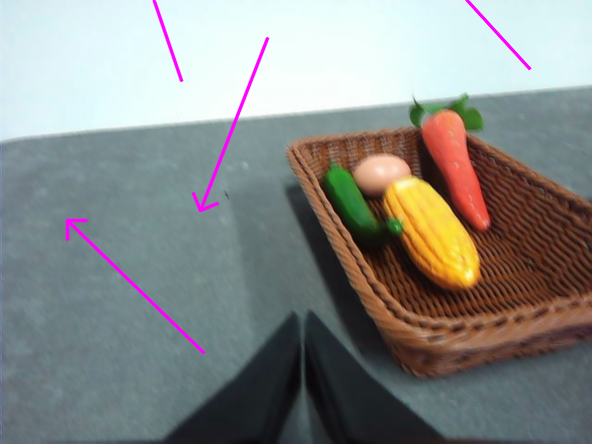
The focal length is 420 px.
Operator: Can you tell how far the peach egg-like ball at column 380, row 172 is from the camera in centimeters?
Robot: I'd estimate 41.3 cm.
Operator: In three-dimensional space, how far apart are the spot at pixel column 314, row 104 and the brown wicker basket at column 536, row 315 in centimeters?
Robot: Approximately 60.6 cm.
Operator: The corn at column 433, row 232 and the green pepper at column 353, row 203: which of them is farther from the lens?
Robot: the green pepper
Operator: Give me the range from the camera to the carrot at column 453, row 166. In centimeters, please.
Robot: Its depth is about 40.3 cm.
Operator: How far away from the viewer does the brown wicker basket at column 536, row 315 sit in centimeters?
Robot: That's 21.3 cm.
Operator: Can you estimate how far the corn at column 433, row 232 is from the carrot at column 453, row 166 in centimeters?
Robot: Around 13.2 cm, point to point.
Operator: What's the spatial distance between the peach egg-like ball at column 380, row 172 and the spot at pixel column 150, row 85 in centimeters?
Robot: Around 44.4 cm.
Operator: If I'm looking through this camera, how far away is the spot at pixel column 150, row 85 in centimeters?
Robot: Depth: 67.1 cm.
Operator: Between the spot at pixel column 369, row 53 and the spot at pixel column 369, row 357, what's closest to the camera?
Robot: The spot at pixel column 369, row 357 is nearer.
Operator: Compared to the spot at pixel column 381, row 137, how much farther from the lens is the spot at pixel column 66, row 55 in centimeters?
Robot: My estimate is 16.4 cm.
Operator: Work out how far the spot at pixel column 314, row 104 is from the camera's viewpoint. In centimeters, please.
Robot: It's 75.3 cm away.
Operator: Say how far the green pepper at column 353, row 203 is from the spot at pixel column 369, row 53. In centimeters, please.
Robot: About 45.9 cm apart.
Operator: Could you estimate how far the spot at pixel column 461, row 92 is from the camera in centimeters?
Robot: Depth: 80.7 cm.
